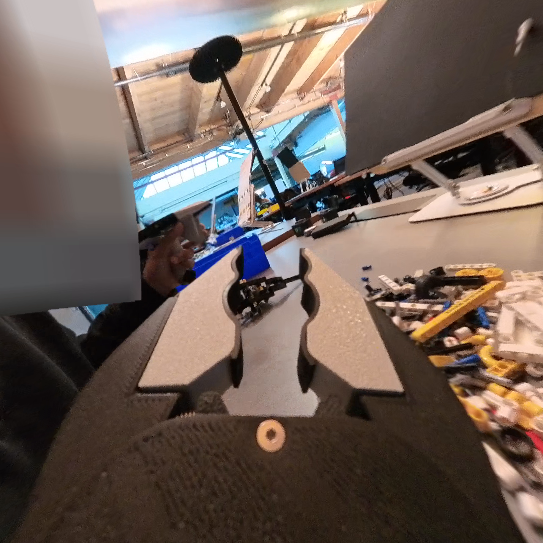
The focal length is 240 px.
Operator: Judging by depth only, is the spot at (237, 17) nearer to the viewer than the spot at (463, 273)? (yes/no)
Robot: No
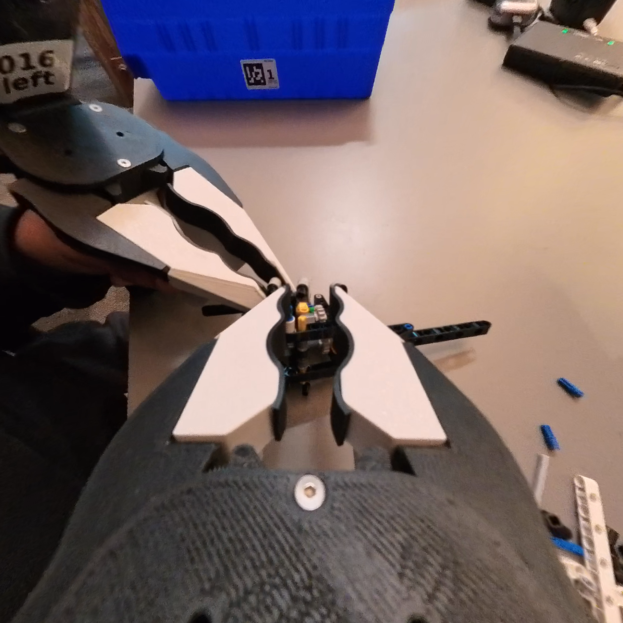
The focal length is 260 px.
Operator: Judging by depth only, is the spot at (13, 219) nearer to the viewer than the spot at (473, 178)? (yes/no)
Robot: Yes
